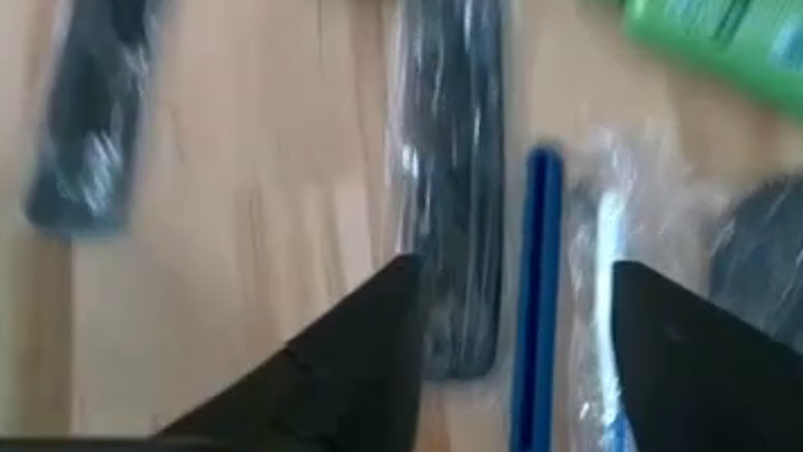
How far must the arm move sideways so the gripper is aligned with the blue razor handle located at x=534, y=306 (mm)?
Right 12 mm.
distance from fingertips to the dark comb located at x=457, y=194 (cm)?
Approx. 9.5 cm.
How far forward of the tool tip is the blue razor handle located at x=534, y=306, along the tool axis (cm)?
Approx. 7.4 cm.
